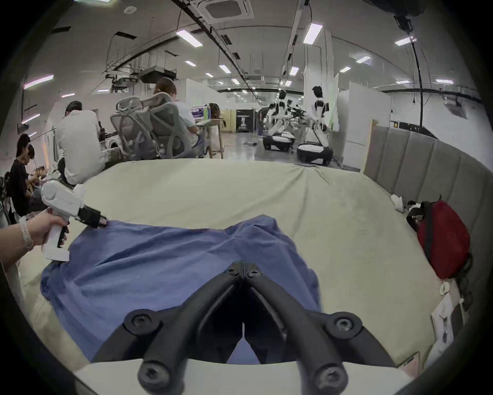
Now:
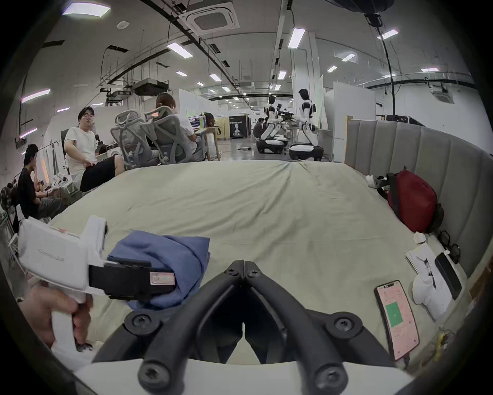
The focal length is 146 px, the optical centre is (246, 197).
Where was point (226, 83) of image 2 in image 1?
[235, 76]
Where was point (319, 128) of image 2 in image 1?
[330, 128]
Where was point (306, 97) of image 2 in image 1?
[320, 95]
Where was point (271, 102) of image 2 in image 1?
[281, 97]
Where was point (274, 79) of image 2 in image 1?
[285, 74]
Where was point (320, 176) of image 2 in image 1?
[343, 192]
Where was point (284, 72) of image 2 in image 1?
[296, 69]
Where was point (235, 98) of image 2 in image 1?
[244, 91]
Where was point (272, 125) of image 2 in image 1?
[281, 121]
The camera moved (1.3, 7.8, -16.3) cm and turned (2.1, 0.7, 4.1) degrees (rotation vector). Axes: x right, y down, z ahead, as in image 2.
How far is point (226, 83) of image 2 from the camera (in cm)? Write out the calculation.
In image 1: (235, 76)
Lens distortion: too large to triangulate
Estimated depth ≈ 610.5 cm
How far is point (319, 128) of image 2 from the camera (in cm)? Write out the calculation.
In image 1: (330, 128)
Lens distortion: too large to triangulate
Estimated depth ≈ 290.6 cm
